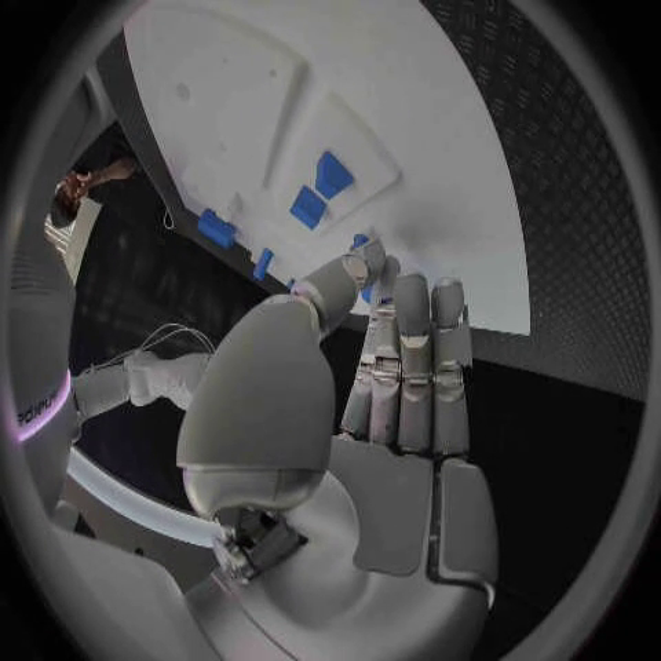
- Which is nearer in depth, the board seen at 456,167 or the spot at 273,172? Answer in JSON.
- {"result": "board seen at 456,167"}
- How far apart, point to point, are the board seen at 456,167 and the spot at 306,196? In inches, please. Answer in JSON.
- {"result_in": 3.7}
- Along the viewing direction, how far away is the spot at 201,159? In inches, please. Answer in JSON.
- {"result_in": 4.9}
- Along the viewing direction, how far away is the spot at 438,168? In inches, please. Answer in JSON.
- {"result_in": 2.8}
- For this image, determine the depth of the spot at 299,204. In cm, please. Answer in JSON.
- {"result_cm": 11.6}
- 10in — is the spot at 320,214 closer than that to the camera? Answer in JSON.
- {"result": true}
